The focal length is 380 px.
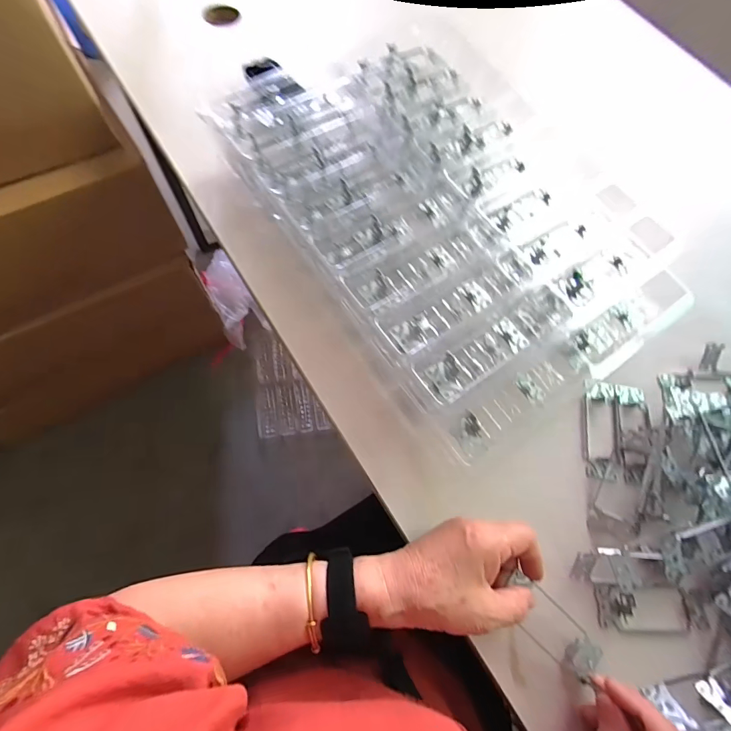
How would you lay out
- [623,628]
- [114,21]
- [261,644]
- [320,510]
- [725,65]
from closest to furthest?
[261,644] < [623,628] < [114,21] < [725,65] < [320,510]

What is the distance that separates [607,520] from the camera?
1.198 ft

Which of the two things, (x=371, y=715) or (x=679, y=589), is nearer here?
(x=371, y=715)

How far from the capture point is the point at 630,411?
0.419 meters

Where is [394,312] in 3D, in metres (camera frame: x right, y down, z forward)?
(0.028, -0.051, 0.360)

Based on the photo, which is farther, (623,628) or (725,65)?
(725,65)

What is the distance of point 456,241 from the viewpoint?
1.315 ft

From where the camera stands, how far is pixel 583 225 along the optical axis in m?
0.406

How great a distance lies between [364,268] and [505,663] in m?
0.375

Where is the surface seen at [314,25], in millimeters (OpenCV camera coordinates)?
(-82, -545, 606)

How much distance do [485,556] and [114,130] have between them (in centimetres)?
72.3

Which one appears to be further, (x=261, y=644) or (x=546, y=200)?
(x=546, y=200)

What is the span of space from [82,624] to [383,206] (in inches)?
16.67

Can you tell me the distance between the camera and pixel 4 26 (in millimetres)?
405

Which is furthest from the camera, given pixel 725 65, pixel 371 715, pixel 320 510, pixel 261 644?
pixel 320 510

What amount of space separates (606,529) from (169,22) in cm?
87.6

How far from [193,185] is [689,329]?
62.8cm

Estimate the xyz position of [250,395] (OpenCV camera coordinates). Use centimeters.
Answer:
(-33.6, 8.9, 109.9)

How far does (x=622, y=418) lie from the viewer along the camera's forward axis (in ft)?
1.355

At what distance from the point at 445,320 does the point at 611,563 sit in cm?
26.4

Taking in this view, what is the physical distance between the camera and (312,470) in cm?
101.2

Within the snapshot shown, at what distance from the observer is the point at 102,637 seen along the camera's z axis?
0.232 meters

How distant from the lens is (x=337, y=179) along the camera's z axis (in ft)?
1.340
